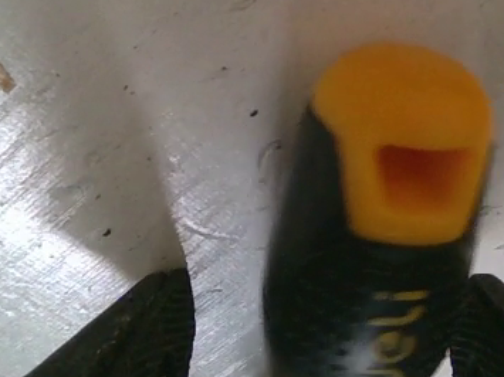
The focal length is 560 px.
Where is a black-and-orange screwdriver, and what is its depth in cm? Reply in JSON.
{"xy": [389, 217], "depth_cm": 6.8}
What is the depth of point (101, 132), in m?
0.077
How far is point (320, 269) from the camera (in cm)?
7.3
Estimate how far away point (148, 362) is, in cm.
7.4
